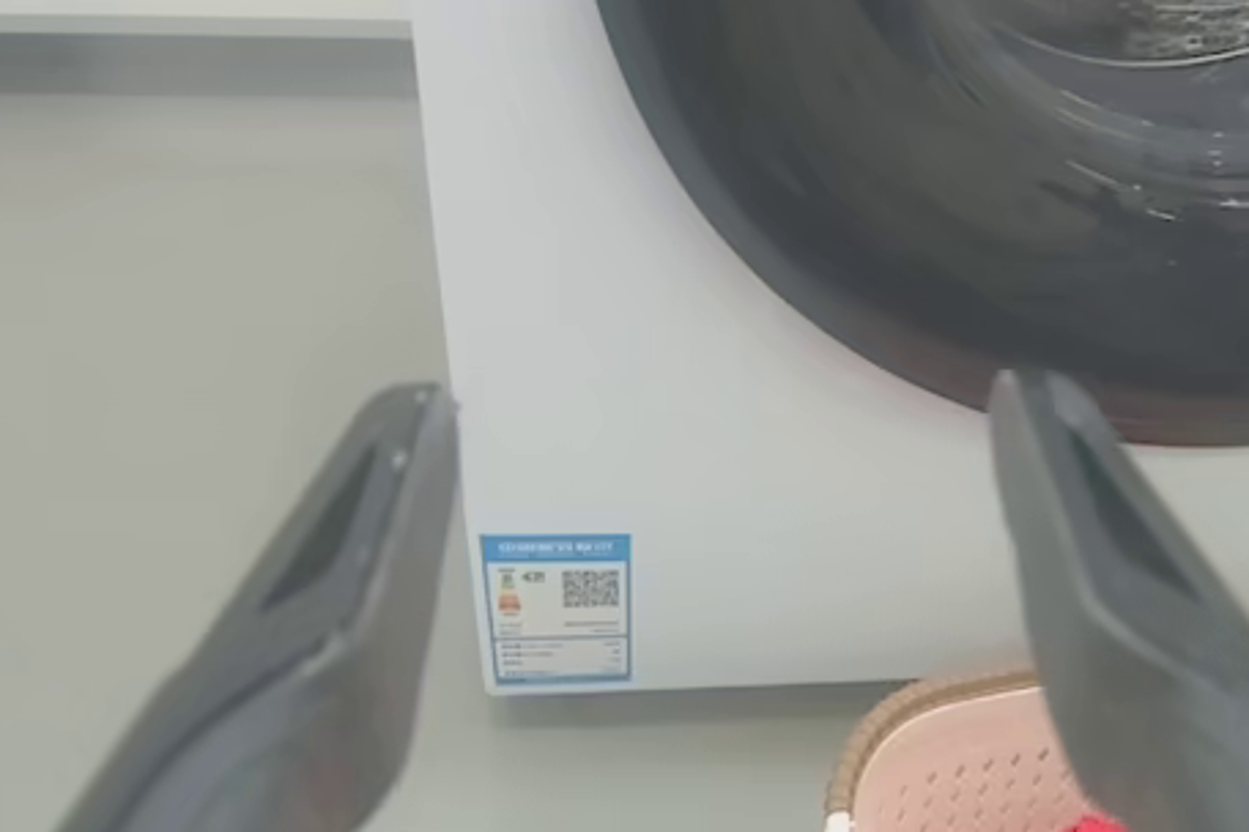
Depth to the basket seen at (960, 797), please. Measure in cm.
Approximately 57.0 cm
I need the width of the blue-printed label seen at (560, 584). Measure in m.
Approximately 0.067 m
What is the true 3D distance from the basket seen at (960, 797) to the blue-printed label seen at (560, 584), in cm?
Approximately 20.0 cm
